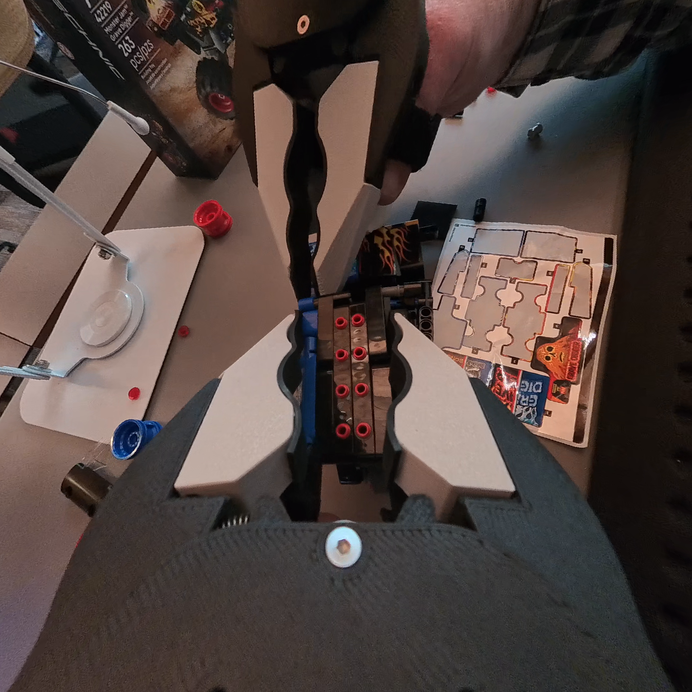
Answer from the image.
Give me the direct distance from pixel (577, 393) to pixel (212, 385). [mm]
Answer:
My estimate is 196 millimetres.
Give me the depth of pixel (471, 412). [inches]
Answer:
The camera is 3.1 inches from pixel (471, 412).
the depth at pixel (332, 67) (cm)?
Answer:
Approximately 12.7 centimetres.
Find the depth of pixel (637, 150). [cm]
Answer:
Roughly 19.9 centimetres.
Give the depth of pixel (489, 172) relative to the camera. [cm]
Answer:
23.6 centimetres, roughly.
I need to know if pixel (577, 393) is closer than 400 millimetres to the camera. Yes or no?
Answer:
yes
